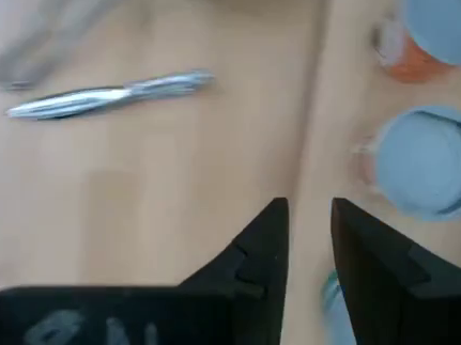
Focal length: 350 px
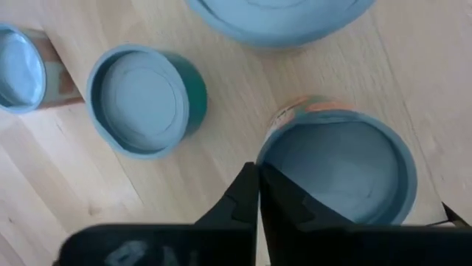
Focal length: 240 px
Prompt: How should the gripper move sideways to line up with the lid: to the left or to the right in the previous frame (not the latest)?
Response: right

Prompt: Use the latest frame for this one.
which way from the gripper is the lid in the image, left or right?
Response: left

